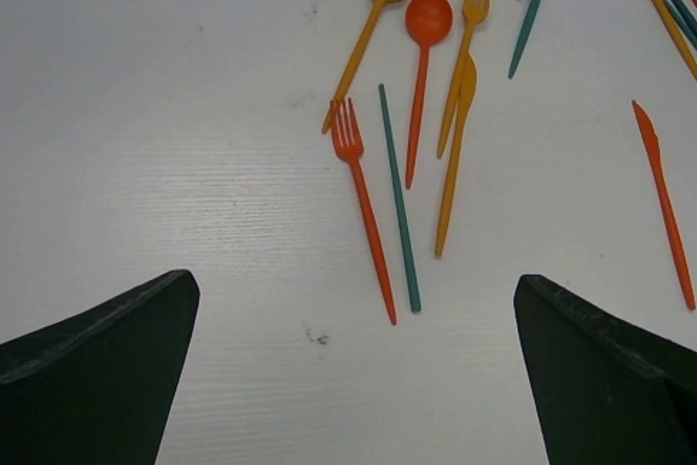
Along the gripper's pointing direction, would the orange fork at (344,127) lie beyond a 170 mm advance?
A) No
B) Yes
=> B
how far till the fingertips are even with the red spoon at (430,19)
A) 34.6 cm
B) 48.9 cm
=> A
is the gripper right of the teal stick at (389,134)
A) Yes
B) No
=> B
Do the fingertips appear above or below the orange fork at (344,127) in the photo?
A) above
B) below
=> B
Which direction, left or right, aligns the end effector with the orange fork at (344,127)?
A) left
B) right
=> A
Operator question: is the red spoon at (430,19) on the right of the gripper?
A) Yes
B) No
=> A
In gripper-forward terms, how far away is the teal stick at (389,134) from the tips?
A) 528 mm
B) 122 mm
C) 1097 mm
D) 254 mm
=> D
